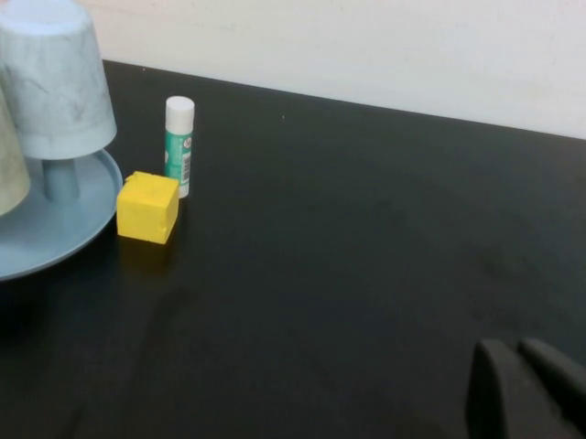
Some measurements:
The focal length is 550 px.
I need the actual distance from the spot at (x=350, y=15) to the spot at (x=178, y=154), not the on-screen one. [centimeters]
Roughly 23.2 cm.
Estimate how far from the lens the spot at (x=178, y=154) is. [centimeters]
That's 38.3 cm.
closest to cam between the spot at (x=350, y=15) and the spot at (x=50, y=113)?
The spot at (x=50, y=113) is closer to the camera.
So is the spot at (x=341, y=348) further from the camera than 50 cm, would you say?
No
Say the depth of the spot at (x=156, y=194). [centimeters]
The depth is 35.7 cm.
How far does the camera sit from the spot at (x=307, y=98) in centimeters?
Close to 55.3 cm.
